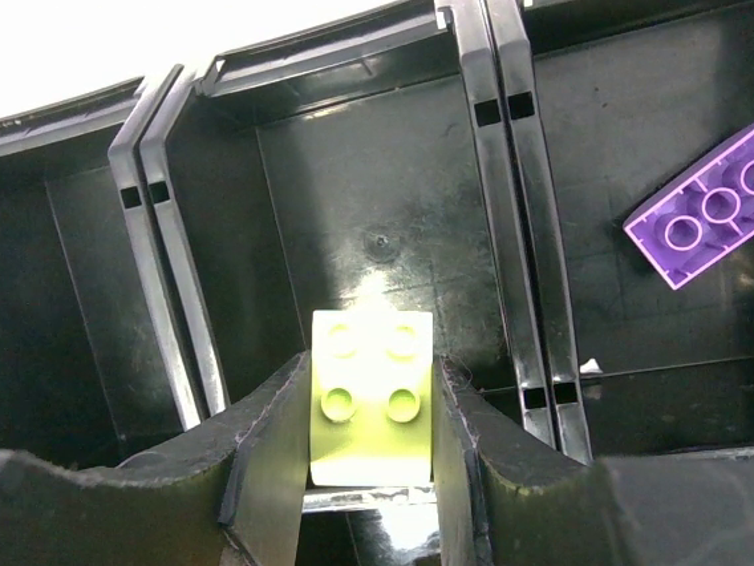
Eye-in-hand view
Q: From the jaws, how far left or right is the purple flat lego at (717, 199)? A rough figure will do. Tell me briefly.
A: About 0.13 m to the right, I think.
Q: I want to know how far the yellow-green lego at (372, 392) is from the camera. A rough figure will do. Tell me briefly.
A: It's 0.14 m away.
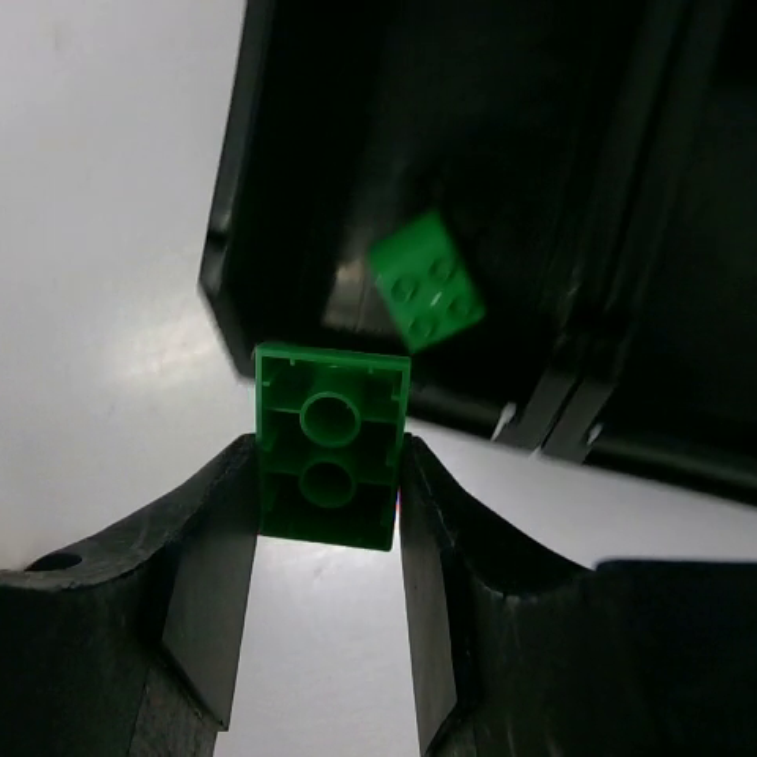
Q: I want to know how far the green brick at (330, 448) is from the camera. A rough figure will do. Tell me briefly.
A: It's 0.14 m away.
